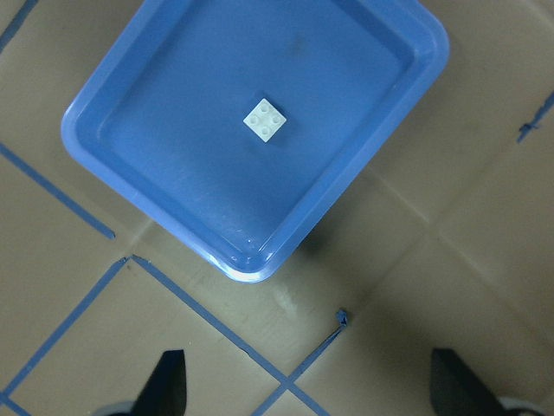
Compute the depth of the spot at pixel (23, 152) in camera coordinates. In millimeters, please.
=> 432 millimeters
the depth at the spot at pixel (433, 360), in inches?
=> 5.7 inches
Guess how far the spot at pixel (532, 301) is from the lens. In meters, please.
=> 0.461 meters
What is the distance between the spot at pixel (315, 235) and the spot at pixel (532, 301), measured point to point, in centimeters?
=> 26.3 centimeters
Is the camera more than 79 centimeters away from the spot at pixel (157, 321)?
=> no
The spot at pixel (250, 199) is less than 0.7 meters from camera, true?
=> yes
